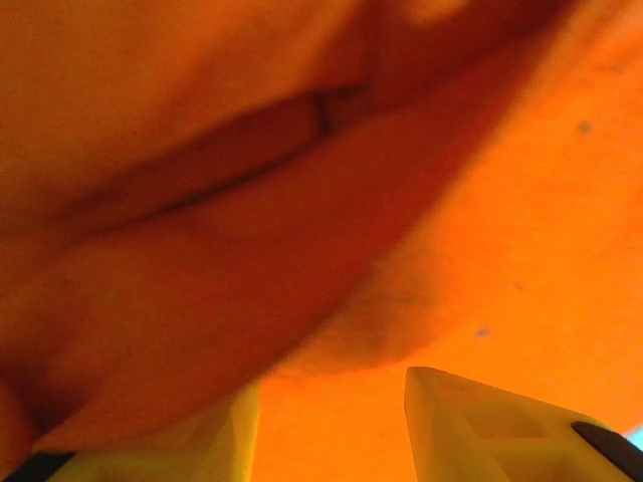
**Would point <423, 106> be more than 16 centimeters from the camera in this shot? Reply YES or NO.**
NO

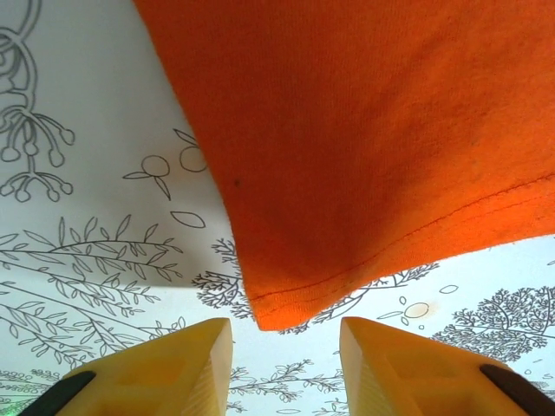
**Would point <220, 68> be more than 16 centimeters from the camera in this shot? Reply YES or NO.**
NO

